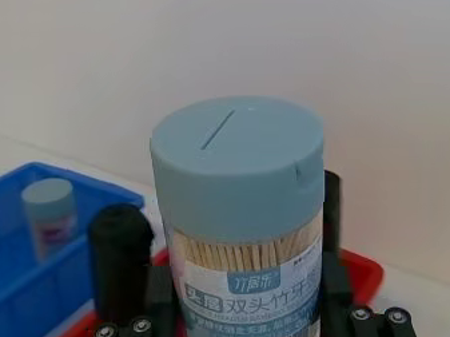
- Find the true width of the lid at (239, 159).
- 42 millimetres
